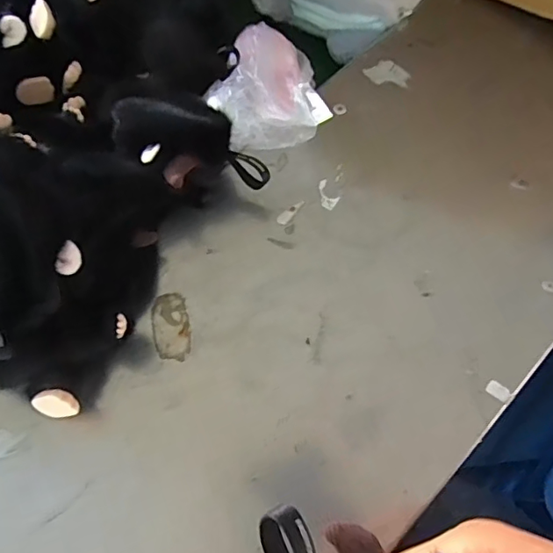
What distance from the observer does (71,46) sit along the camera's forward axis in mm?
377

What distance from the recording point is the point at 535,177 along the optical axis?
372 millimetres

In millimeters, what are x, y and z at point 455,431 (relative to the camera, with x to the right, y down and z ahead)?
(104, 91, 308)

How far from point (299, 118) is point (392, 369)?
173 mm

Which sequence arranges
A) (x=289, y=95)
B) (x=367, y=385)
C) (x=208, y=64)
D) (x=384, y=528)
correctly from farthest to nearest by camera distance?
1. (x=208, y=64)
2. (x=289, y=95)
3. (x=367, y=385)
4. (x=384, y=528)

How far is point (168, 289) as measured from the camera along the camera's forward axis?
339 mm

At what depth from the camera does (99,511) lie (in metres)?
0.29

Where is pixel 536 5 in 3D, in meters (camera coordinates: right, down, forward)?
(0.193, -0.201, 0.390)

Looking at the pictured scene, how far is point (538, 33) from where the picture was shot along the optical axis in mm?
405

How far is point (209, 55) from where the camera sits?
39.1 centimetres

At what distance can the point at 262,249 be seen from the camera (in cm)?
34.8

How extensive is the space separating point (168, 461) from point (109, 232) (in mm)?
137

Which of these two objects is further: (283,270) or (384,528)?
(283,270)

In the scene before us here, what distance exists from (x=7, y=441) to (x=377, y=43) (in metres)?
0.38

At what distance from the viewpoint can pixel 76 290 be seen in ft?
0.97

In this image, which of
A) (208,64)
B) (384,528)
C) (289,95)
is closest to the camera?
(384,528)

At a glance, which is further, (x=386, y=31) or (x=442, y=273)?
(x=386, y=31)

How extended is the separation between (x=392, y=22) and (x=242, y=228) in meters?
0.21

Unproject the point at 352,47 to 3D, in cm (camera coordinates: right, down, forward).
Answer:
(6.1, -18.4, 42.4)

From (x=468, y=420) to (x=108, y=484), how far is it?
8.25 inches

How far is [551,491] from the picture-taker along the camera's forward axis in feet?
1.55

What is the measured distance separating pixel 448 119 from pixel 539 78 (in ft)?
0.28

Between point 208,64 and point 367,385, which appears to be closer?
point 367,385
